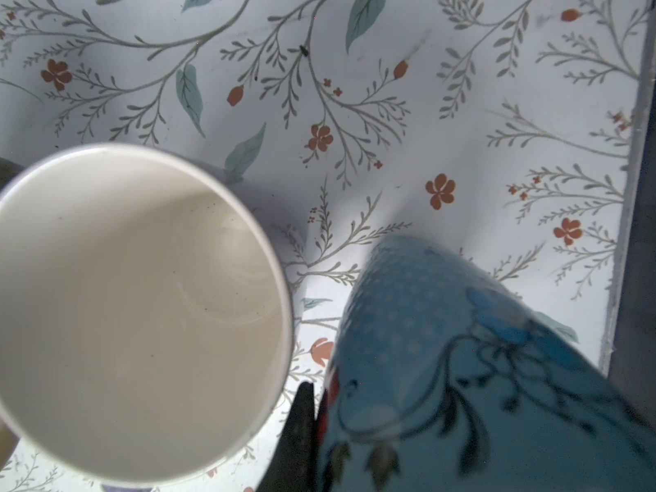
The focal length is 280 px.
- the point at (647,94) distance to camera (centimetres): 14.2
- distant one of the point at (333,78), the point at (648,284): point at (648,284)
- the point at (596,304) depth value (centimetres): 15.8
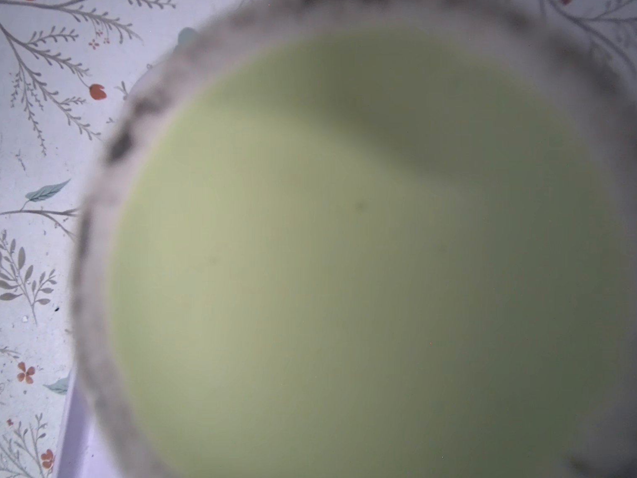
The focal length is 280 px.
- the point at (56,184) distance to camera (centimetres): 13.2
- the point at (323,418) depth value (centimetres): 12.3
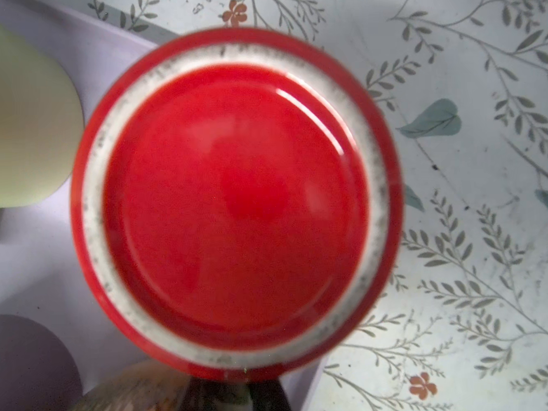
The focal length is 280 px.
- the point at (92,216) distance to camera (centimetres): 6.1
- the point at (547,299) depth value (centimetres): 16.9
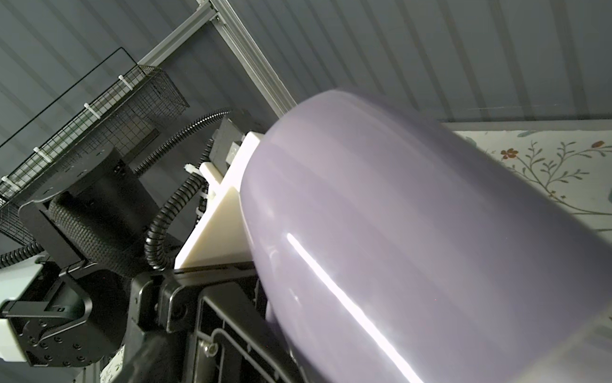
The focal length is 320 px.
- the point at (374,59) distance to camera (centimetres): 58.3
- the point at (274,295) depth value (centimetres): 8.6
